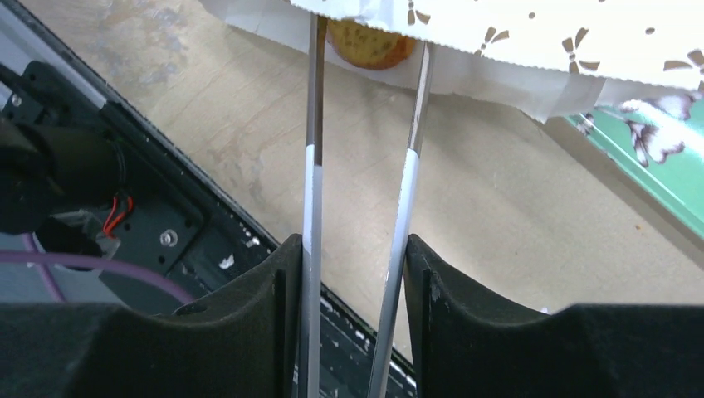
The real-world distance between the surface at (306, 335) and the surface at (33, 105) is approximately 32.8 cm.
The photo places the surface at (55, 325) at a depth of 3.3 cm.
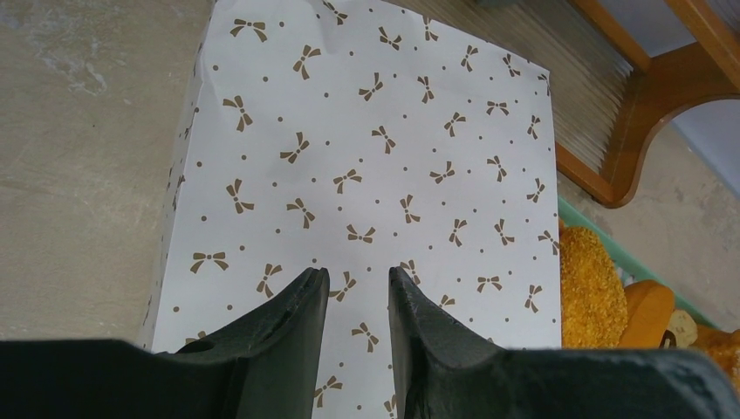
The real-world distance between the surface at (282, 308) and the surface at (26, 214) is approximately 21.5 cm.
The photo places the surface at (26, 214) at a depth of 21.5 cm.
